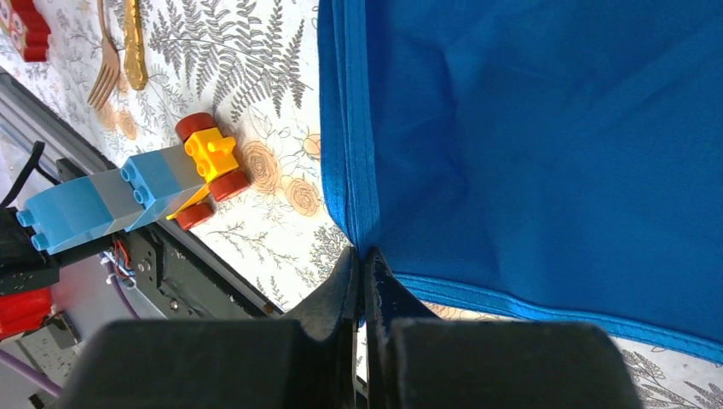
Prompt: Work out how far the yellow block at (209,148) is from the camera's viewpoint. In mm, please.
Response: 243

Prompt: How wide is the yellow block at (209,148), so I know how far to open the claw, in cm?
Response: 3.1

